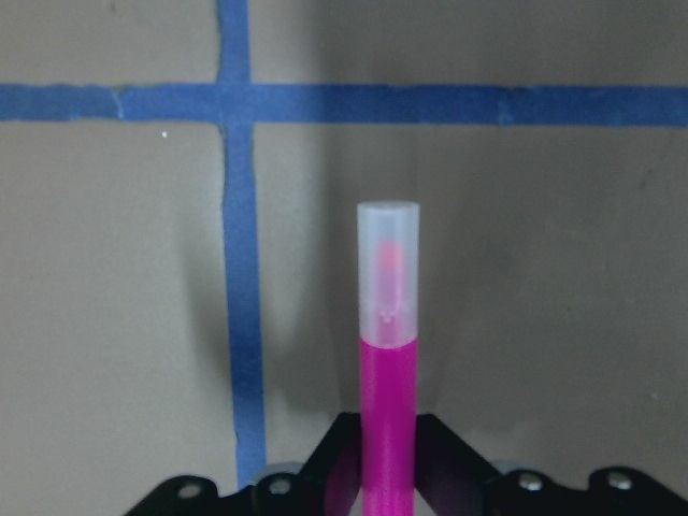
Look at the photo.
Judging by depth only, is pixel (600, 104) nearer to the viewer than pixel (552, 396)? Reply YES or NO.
YES
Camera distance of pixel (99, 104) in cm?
about 13.7 cm
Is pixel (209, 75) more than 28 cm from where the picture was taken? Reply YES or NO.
NO
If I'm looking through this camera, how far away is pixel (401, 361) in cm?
about 13.1 cm
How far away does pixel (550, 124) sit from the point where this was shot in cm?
about 13.3 cm
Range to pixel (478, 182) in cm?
about 13.8 cm
